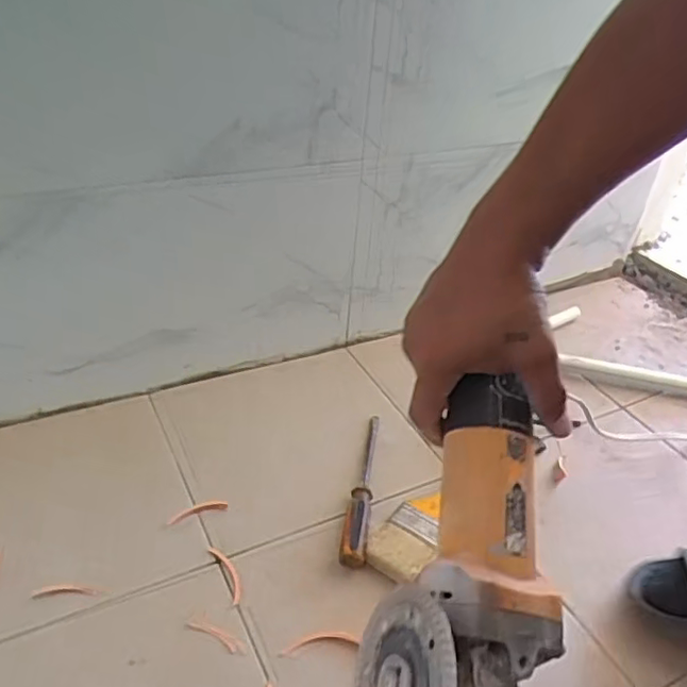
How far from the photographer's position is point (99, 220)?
2.224 ft

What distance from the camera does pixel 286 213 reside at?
79.3 cm

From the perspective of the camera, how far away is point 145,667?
55.5 cm

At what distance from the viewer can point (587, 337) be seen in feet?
3.373

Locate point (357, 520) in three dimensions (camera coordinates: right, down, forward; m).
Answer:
(0.015, 0.185, 0.658)

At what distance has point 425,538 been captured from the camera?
665mm

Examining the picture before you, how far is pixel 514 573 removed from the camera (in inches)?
13.66

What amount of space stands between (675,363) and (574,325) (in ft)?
0.523

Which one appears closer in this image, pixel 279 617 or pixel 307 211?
pixel 279 617

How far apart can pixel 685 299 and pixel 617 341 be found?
0.719ft

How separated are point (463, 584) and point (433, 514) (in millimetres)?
374

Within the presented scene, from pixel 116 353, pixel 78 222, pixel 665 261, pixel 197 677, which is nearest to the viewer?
pixel 197 677

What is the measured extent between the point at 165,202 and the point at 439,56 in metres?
0.385

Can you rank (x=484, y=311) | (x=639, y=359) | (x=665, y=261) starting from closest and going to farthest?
1. (x=484, y=311)
2. (x=639, y=359)
3. (x=665, y=261)

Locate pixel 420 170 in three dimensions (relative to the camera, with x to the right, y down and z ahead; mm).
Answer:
(101, -226, 825)

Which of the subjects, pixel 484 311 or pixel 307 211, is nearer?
pixel 484 311

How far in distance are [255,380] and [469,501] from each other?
0.552 m

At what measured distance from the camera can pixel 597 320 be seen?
105.2 centimetres

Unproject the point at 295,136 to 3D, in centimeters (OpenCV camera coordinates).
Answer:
(-5.6, -23.8, 72.4)

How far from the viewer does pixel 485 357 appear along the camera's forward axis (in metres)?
0.383

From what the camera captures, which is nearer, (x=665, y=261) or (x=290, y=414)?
(x=290, y=414)

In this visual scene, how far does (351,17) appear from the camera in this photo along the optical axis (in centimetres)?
64.4

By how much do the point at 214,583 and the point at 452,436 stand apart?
0.353 metres
